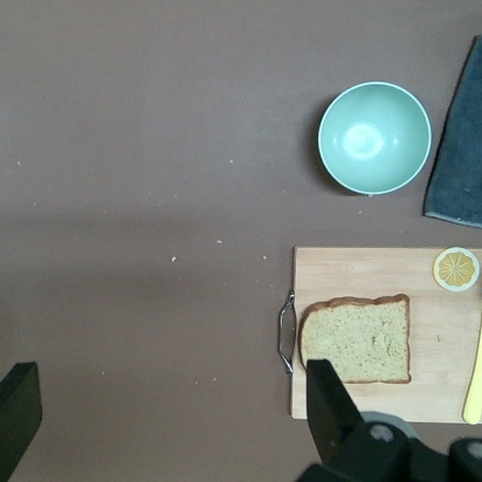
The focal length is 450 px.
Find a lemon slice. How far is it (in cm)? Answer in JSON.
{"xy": [456, 266], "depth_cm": 58.5}
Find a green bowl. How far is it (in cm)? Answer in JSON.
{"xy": [373, 131], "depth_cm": 57.7}
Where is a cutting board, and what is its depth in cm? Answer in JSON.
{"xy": [447, 318], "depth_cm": 59.2}
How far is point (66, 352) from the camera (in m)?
0.636
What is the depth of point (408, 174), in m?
0.544
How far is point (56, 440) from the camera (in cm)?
64.9
